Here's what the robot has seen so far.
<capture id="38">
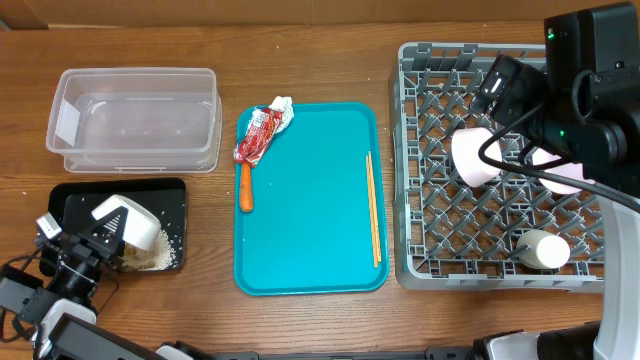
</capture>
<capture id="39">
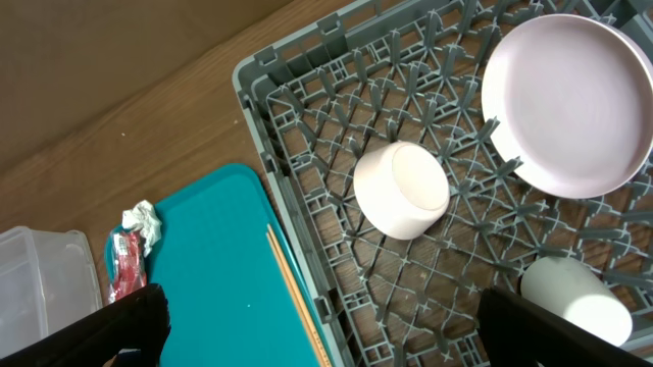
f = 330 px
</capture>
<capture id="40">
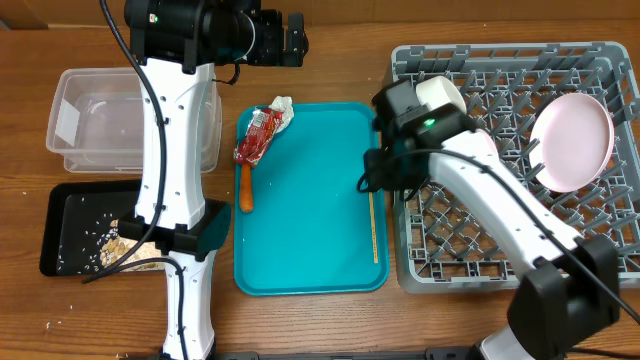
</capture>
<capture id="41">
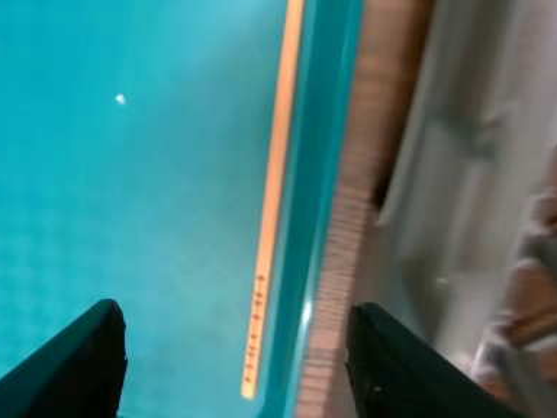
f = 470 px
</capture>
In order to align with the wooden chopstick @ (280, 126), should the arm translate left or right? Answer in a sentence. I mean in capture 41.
With respect to the fingers, the wooden chopstick @ (280, 126) is located on the right.
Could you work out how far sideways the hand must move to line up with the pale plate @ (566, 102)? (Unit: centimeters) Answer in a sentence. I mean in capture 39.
Laterally, the pale plate @ (566, 102) lies away from the gripper tips by 24.1 centimetres to the right.
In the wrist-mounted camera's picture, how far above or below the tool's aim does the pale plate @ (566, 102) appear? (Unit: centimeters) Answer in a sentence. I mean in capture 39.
The vertical component of the pale plate @ (566, 102)'s offset from the gripper axis, in the wrist image, is 0.8 centimetres up.
